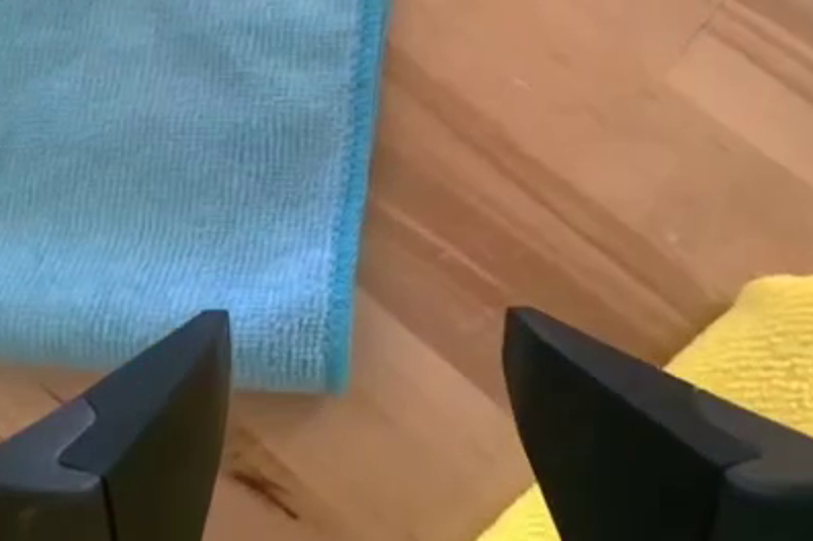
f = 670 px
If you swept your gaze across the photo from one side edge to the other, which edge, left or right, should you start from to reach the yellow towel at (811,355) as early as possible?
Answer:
right
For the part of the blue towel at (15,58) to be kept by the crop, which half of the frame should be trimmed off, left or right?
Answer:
right
